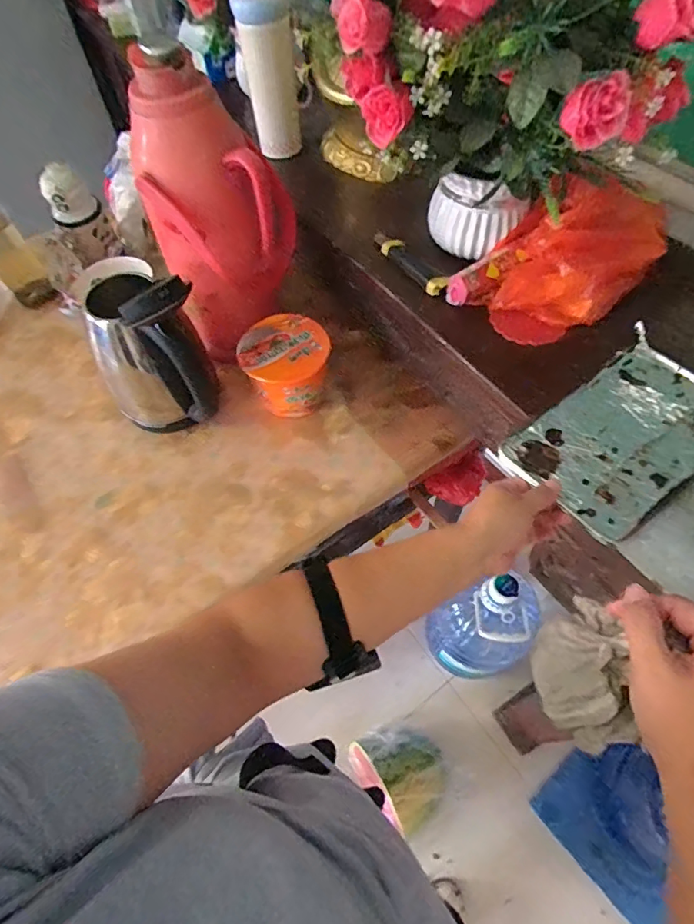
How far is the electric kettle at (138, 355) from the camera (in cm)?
66.9
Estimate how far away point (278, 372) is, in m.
0.684
